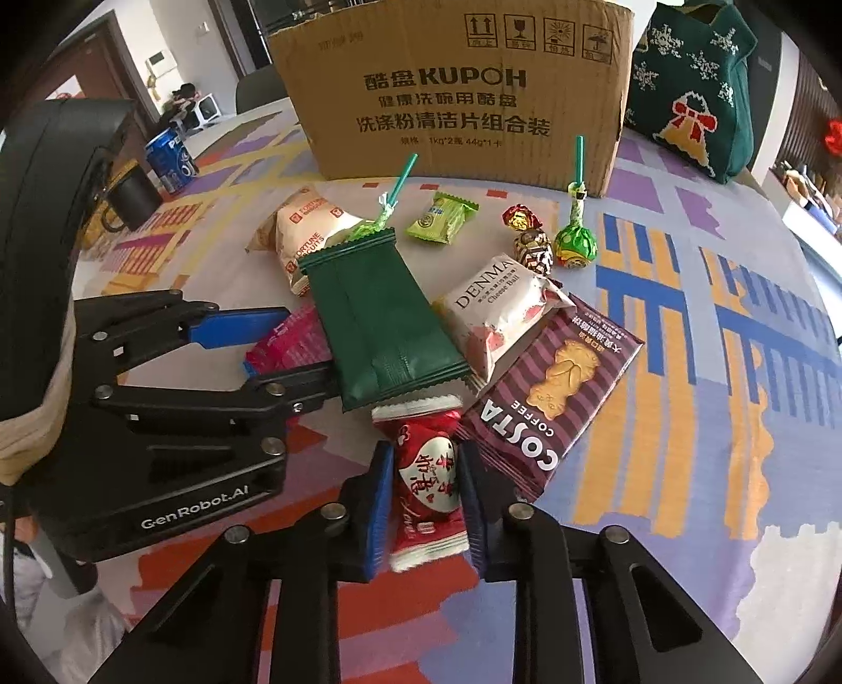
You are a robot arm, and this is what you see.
If the photo were rotated 180 degrees, which side of the green pouch would the purple COSTA biscuit pack be on, right or left?
Answer: left
Suppose the camera faces due south. Is the green pouch on the west or east side of the purple COSTA biscuit pack?
Answer: east
